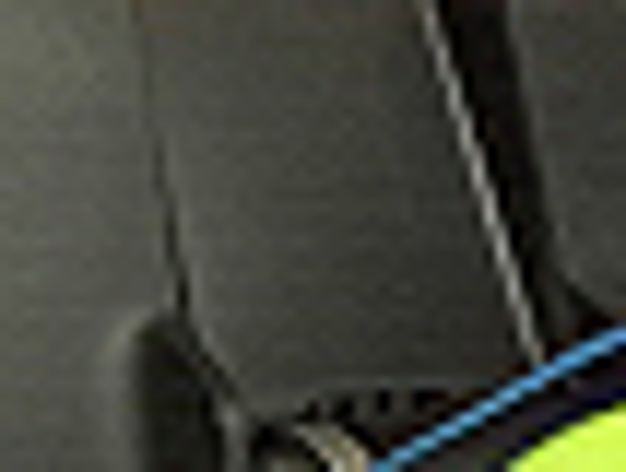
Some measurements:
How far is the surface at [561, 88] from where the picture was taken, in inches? 22.9 in
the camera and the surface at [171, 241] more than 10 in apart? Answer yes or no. Yes
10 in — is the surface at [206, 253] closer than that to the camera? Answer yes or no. No
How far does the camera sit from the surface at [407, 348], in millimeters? 532 mm
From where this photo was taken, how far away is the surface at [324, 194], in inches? 21.3 in
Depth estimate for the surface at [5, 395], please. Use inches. 15.8 in
